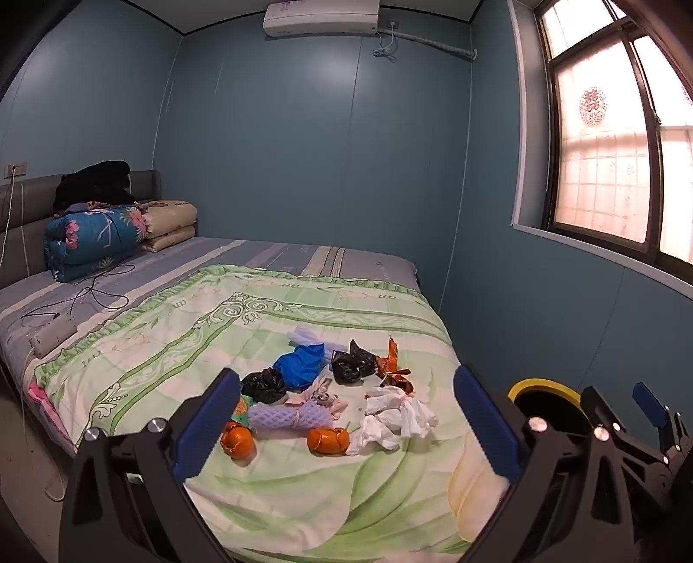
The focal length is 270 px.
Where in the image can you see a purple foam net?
(289, 416)

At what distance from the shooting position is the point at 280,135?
1680 mm

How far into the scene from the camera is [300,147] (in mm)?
1704

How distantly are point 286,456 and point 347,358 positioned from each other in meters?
0.237

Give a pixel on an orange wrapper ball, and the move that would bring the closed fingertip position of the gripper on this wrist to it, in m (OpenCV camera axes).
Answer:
[237,439], offset (-0.150, 0.165, 0.176)

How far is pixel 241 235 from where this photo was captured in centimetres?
198.2

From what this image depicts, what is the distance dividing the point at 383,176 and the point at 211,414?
6.154 ft

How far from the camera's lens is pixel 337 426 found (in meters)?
0.397

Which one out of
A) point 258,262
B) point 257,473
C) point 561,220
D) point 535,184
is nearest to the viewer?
point 257,473

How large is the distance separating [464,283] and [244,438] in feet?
4.990

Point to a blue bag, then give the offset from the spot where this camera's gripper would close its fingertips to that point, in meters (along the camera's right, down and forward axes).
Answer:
(302, 365), offset (-0.085, 0.102, 0.367)

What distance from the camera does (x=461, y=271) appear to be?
5.245 ft

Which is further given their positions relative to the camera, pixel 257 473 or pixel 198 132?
pixel 198 132

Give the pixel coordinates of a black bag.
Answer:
(263, 385)

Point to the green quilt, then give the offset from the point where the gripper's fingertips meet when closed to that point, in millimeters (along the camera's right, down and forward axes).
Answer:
(269,328), offset (-202, 55, 544)

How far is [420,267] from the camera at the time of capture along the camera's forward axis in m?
1.903

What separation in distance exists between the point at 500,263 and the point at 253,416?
46.56 inches

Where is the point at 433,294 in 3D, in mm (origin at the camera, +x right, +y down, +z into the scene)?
(668, 0, 1958)

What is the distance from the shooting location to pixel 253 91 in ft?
5.102

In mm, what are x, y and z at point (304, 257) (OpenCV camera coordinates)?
(-254, -228, 1589)

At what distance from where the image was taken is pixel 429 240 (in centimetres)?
182.7

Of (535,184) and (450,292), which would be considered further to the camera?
(450,292)
